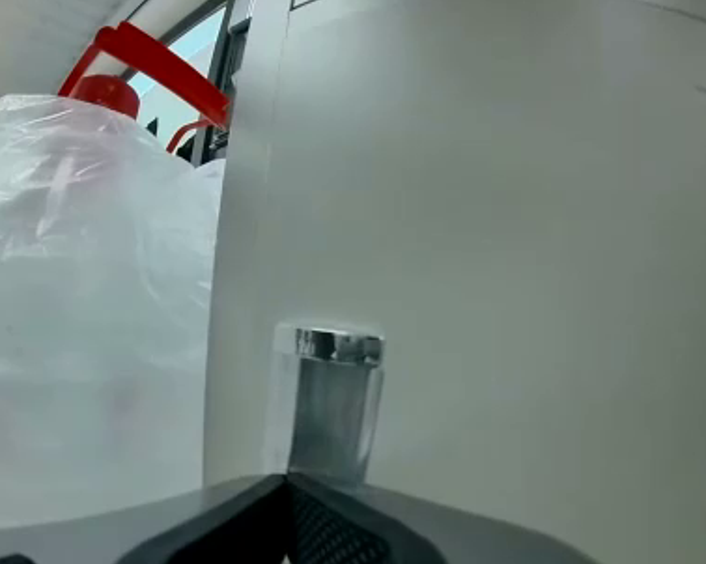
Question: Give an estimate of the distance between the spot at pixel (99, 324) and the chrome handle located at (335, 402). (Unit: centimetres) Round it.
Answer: 11 centimetres

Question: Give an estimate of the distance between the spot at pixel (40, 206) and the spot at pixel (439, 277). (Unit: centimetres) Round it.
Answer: 17 centimetres

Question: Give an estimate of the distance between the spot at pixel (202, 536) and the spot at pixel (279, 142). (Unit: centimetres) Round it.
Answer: 15 centimetres

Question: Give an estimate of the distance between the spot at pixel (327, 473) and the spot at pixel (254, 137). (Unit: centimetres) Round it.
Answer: 15 centimetres

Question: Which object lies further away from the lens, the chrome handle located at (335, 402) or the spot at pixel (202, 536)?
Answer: the chrome handle located at (335, 402)

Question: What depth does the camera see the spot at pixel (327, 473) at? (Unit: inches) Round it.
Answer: 4 inches

